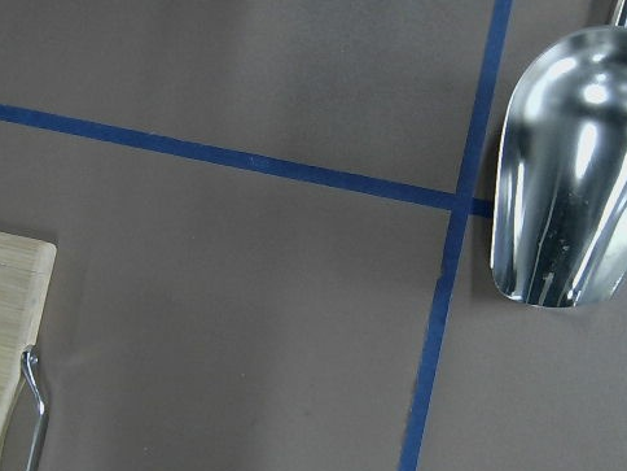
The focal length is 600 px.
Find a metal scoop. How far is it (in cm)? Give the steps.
Pixel: (591, 147)
Edges: (578, 304), (600, 28)
Apparent span = √((600 - 578)² + (304 - 28)²) = 277 px
Real span ≈ 14.5 cm
Distance = focal length · real span / apparent span = 600 · 14.5 / 277 = 31.4 cm
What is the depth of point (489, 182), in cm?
35.1
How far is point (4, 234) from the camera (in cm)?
35.1
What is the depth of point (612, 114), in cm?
31.4
